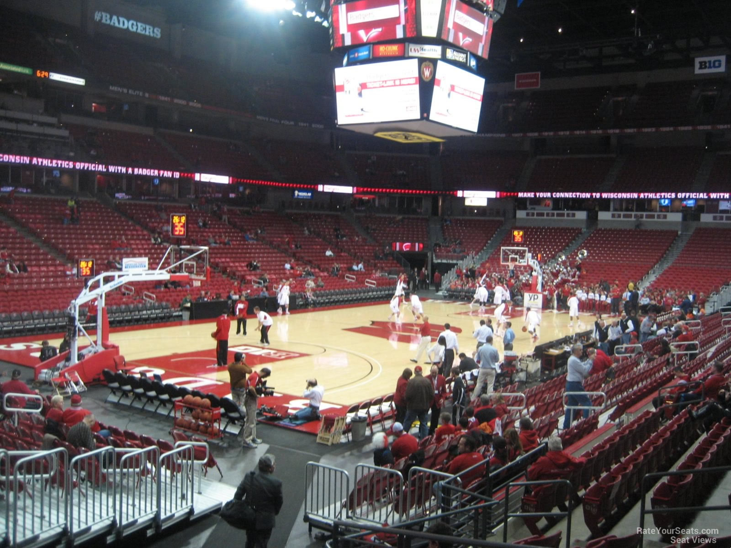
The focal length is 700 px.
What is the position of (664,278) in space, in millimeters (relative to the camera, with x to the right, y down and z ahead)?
(15468, 224, 35906)

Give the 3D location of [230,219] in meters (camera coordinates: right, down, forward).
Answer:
(-7.57, -3.03, 38.97)

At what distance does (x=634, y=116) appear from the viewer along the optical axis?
136 ft

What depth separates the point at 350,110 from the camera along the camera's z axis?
2112cm

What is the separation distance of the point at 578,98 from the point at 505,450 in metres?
41.1

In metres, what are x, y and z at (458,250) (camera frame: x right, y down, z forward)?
(5.91, -1.52, 44.19)

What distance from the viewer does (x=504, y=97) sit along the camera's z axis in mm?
47719

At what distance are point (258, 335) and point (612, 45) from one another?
2544 centimetres

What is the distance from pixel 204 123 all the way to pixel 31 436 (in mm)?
36090

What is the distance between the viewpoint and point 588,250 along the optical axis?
41062 millimetres

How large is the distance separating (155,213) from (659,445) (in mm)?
31312

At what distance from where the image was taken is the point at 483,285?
113ft

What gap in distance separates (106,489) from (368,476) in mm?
2864

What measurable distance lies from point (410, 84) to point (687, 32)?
21.1 m

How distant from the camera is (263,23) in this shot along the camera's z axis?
41.2 metres

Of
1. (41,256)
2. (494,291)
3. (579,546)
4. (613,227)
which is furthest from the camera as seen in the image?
(613,227)

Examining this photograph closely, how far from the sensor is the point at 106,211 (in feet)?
109

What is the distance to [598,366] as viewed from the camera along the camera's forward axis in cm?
1463

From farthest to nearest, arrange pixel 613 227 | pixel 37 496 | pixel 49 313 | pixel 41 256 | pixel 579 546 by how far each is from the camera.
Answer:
pixel 613 227, pixel 41 256, pixel 49 313, pixel 37 496, pixel 579 546

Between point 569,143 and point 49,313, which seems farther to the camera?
point 569,143

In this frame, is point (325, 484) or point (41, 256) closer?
point (325, 484)

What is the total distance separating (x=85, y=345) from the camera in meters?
20.6

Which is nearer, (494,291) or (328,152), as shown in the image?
(494,291)
